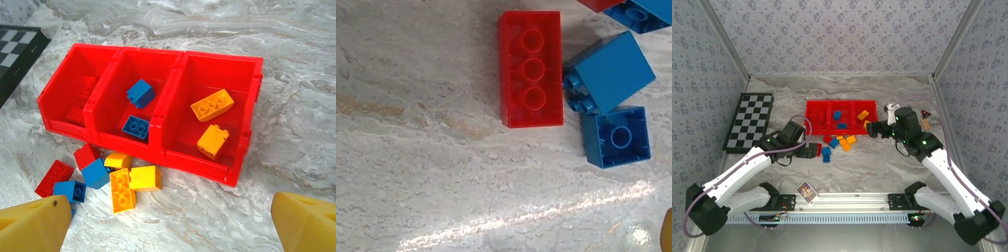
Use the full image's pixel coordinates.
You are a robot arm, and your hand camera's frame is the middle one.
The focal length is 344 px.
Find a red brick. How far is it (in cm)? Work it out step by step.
Location: (531, 69)
Edges: (529, 11), (532, 127)
Size in pixels = √((532 - 529)² + (127 - 11)²) = 116 px
Actual size ≈ 6.3 cm
Depth = focal length · actual size / size in pixels = 344 · 6.3 / 116 = 18.7 cm
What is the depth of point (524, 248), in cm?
21.5
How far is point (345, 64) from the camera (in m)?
0.196
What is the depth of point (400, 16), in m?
0.200
